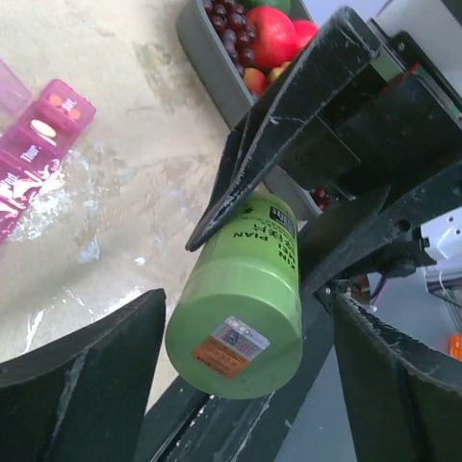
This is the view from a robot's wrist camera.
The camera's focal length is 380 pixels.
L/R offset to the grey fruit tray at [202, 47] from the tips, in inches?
2.5 inches left
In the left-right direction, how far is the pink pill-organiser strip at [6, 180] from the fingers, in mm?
175 millimetres left
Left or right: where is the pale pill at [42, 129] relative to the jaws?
Left
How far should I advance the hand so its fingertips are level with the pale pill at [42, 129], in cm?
Around 18.5 centimetres
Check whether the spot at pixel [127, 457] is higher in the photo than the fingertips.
No
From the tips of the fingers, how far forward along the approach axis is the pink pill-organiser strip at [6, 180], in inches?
Around 4.8 inches
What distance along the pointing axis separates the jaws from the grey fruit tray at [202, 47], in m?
Around 0.359 metres
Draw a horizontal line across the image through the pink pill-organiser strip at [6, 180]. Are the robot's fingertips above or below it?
Below
